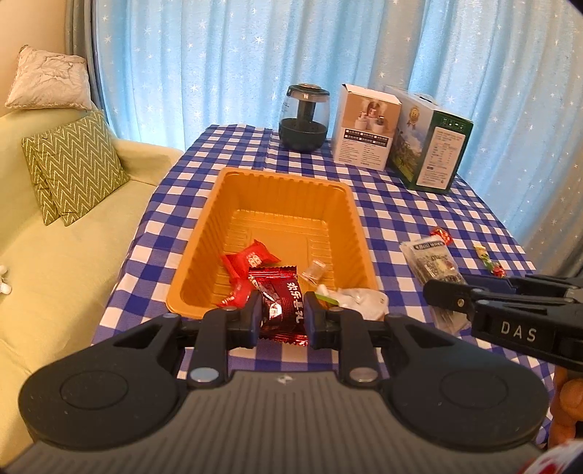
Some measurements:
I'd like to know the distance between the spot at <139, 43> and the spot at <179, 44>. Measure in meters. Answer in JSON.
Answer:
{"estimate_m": 0.221}
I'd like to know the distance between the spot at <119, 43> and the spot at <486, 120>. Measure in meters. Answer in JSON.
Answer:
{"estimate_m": 1.560}
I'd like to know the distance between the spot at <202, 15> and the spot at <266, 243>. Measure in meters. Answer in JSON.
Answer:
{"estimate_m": 0.900}
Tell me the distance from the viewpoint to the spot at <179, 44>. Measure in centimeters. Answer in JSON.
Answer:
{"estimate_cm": 83.1}
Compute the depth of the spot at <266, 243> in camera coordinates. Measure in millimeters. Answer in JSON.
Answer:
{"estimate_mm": 407}
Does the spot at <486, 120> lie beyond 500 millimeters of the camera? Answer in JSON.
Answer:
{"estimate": true}
